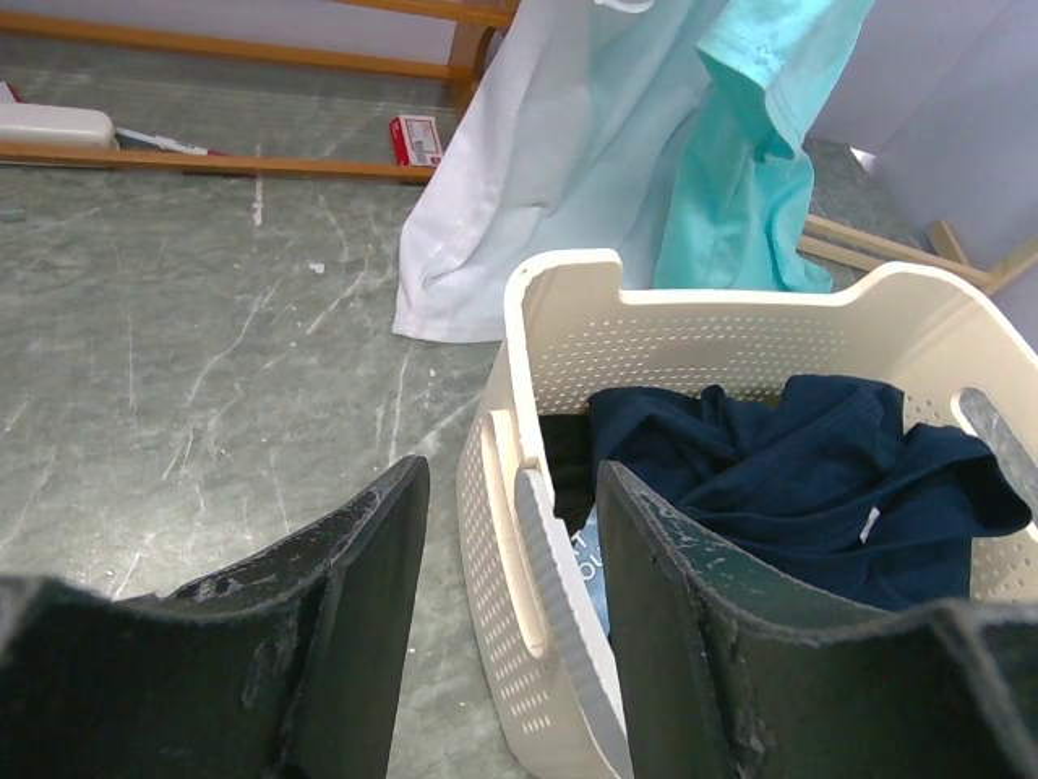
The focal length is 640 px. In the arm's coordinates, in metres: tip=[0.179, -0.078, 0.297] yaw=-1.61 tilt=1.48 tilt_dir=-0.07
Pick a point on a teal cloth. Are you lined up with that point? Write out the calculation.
Teal cloth: at (776, 55)
Where the gripper would land if lowered straight down: (373, 684)
Offset right in the image ≈ 0.136 m
Offset up in the image ≈ 0.262 m
Image right, in the arm's axes = (cos(yaw), sin(yaw)) = (cos(-1.61), sin(-1.61)) = (-0.039, -0.999)
Image up, in the arm's axes = (-sin(yaw), cos(yaw)) = (0.999, -0.039)
Move = offset right · image right + offset up · image up = 0.136 · (-0.039, -0.999) + 0.262 · (0.999, -0.039) = (0.256, -0.146) m
Goal = tip + move = (0.179, -0.078) + (0.256, -0.146) = (0.435, -0.224) m
Length of the move = √(0.256² + (-0.146)²) = 0.295 m
Lined up (within 0.02 m)? 0.295 ≥ 0.02, so no
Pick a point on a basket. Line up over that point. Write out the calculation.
Basket: at (913, 328)
Where the gripper would land if lowered straight down: (373, 684)
Offset right in the image ≈ 0.345 m
Offset up in the image ≈ 0.238 m
Image right, in the arm's axes = (cos(yaw), sin(yaw)) = (cos(-1.61), sin(-1.61)) = (-0.039, -0.999)
Image up, in the arm's axes = (-sin(yaw), cos(yaw)) = (0.999, -0.039)
Move = offset right · image right + offset up · image up = 0.345 · (-0.039, -0.999) + 0.238 · (0.999, -0.039) = (0.224, -0.354) m
Goal = tip + move = (0.179, -0.078) + (0.224, -0.354) = (0.403, -0.432) m
Length of the move = √(0.224² + (-0.354)²) = 0.419 m
Lined up before moving (within 0.02 m)? 0.419 ≥ 0.02, so no
